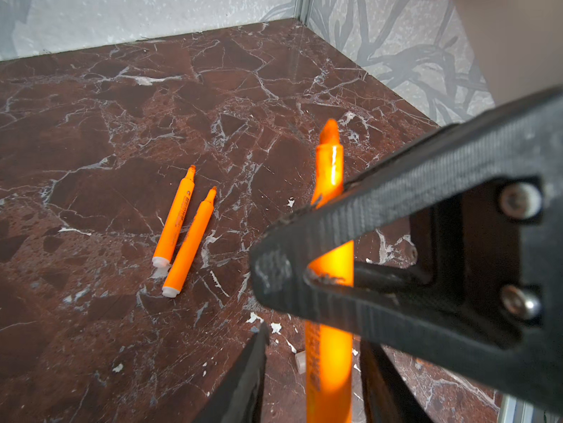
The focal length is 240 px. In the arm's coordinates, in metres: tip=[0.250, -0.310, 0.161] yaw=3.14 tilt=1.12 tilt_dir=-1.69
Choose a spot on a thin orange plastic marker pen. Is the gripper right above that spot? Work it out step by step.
Thin orange plastic marker pen: pixel (337, 364)
Where the gripper would land: (311, 347)
Gap right in the picture ≈ 0.003 m
Gap up in the picture ≈ -0.007 m
Picture right, in the arm's axes = (cos(yaw), sin(yaw)) = (cos(3.14), sin(3.14)) = (-1.000, 0.002)
Picture up, in the arm's axes = (-sin(yaw), cos(yaw)) = (-0.002, -1.000)
Move = gap right · picture right + gap up · picture up = 0.003 · (-1.000, 0.002) + (-0.007) · (-0.002, -1.000) = (-0.003, 0.007) m
Target = tip + move = (0.250, -0.310) + (-0.003, 0.007) = (0.247, -0.303) m
Distance to move = √((-0.003)² + 0.007²) = 0.008 m
Lined up (within 0.02 m)? 0.008 < 0.02, so yes
